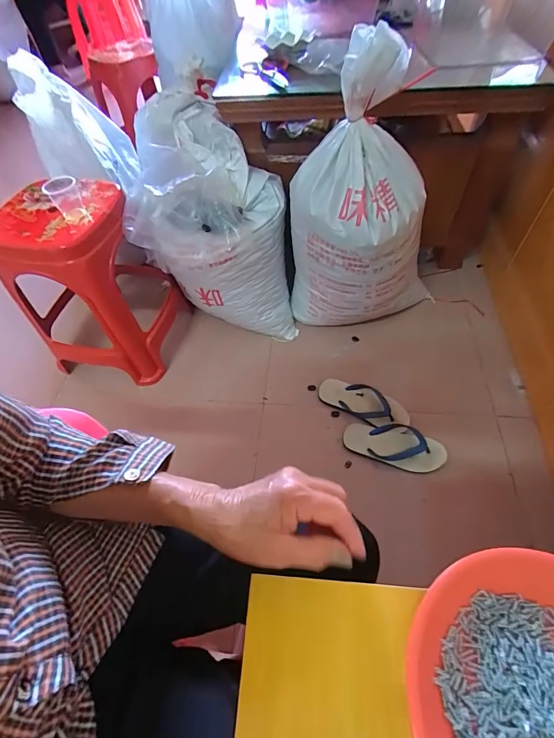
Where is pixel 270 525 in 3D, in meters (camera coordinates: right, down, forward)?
(-0.005, 0.121, 0.278)

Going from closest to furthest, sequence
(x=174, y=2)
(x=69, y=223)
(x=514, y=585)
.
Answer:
1. (x=514, y=585)
2. (x=69, y=223)
3. (x=174, y=2)

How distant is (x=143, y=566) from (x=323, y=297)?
764 mm

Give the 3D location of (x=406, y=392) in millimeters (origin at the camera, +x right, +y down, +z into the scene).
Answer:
(391, 70, 1088)

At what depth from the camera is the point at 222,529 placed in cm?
28.6

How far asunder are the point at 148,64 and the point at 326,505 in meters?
1.741

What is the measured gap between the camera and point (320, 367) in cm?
103.1

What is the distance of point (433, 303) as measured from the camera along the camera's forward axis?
1139mm

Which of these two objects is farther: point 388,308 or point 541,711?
point 388,308

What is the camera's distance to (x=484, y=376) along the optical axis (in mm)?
1001

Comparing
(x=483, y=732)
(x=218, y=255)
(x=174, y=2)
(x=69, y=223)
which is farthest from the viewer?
(x=174, y=2)

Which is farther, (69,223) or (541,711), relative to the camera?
(69,223)

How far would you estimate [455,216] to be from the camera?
1.089 meters

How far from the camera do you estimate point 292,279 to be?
1020 mm

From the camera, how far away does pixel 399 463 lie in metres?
0.839

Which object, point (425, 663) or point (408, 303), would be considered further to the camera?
point (408, 303)

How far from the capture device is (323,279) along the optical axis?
919 millimetres

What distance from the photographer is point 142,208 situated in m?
0.807

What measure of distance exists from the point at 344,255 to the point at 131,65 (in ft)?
4.293

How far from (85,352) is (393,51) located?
3.002 ft

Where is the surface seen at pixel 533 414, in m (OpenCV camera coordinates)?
(0.624, 0.110, 0.879)

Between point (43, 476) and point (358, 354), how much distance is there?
2.809ft

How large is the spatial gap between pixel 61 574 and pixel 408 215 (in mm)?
864
